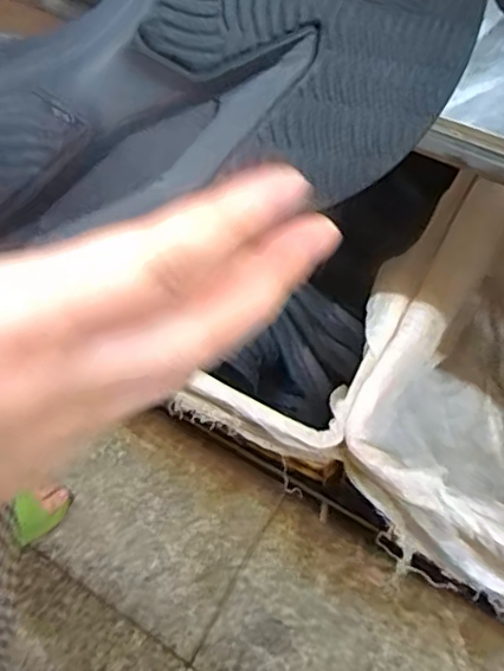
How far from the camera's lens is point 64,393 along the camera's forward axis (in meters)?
0.16

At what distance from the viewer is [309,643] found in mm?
1188

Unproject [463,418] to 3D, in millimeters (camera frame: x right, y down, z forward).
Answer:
(338, 128, 1127)

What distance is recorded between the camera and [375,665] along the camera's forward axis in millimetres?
1179

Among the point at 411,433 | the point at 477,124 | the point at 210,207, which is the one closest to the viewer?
the point at 210,207

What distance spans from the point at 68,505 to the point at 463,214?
86.0cm

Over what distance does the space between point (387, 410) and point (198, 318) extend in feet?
2.47

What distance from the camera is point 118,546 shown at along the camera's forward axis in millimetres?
1249

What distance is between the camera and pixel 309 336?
108.3 cm

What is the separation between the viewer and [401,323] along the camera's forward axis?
0.87 meters

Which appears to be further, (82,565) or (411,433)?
(82,565)

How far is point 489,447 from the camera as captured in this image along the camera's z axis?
116.3 centimetres

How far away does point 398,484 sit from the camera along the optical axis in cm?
80.9

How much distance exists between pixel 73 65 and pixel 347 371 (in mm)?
942

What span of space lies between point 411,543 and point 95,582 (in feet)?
1.90

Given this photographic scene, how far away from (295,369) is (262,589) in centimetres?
40.7

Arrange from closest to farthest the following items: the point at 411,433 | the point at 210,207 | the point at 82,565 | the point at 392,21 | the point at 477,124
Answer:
the point at 210,207 → the point at 392,21 → the point at 477,124 → the point at 411,433 → the point at 82,565

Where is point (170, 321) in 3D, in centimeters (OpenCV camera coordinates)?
(-2.0, -0.4, 16.6)

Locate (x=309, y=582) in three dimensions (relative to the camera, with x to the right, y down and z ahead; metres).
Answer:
(0.097, 0.420, 1.238)

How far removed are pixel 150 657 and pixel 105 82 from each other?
3.784 feet

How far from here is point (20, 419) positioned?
0.16 m

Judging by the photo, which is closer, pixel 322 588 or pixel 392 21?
pixel 392 21

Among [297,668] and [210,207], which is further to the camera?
[297,668]
